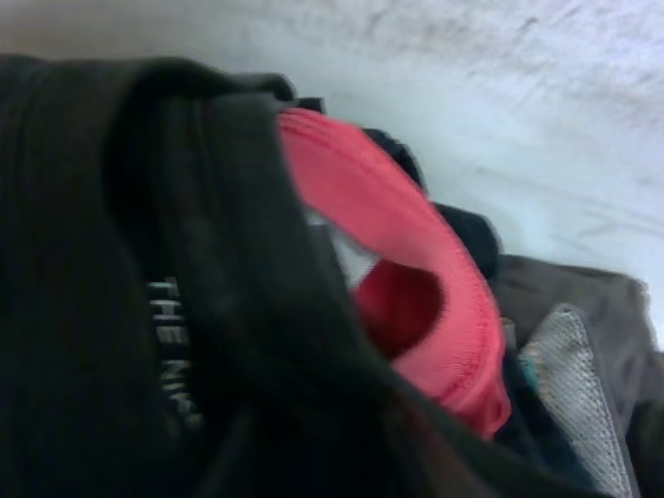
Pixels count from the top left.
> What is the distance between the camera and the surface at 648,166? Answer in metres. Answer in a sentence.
The surface at 648,166 sits 0.153 metres from the camera.
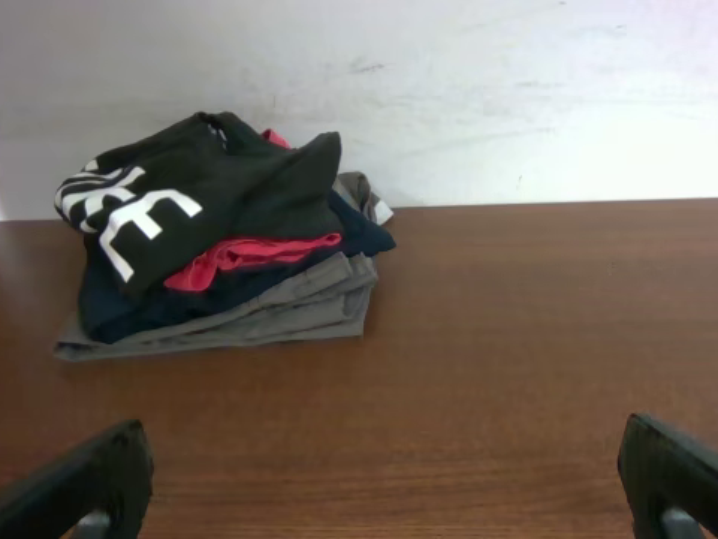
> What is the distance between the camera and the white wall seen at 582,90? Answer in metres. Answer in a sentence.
The white wall seen at 582,90 sits 0.545 metres from the camera.
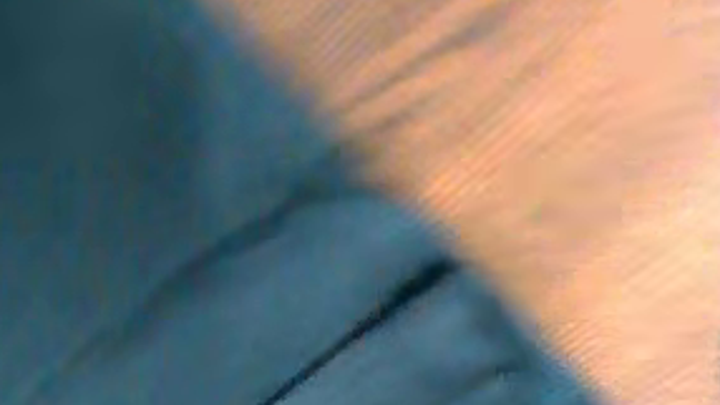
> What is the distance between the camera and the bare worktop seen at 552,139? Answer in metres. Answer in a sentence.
The bare worktop seen at 552,139 sits 0.234 metres from the camera.
